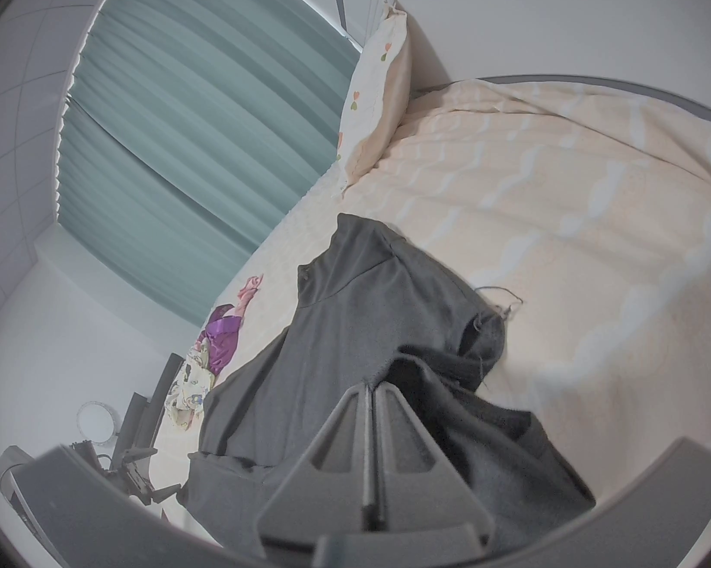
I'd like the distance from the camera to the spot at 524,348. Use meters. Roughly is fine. about 0.10 meters
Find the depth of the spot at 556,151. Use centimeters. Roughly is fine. about 12 centimeters
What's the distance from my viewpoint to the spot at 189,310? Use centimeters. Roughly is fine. about 225 centimeters
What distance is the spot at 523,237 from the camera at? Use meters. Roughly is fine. about 0.12 meters
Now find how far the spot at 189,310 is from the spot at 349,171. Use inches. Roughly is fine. about 105 inches
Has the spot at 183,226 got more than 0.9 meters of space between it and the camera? yep
